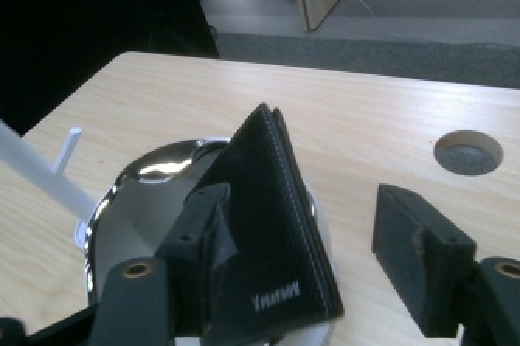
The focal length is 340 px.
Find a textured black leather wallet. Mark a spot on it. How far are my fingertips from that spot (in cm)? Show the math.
Where the fingertips would meet: at (297, 205), depth ≈ 11.2 cm
Textured black leather wallet: at (275, 295), depth ≈ 13.9 cm
Forward = object depth − fingertip depth = 13.9 − 11.2 = 2.7 cm
Right of the fingertips ≈ -0.7 cm
Down from the fingertips ≈ 3.9 cm
Straight-line distance = √(forward² + right² + down²) = √(2.7² + (-0.7)² + 3.9²) = 4.8 cm
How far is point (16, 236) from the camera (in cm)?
35.1
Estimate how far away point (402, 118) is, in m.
0.313
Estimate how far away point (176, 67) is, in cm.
47.1
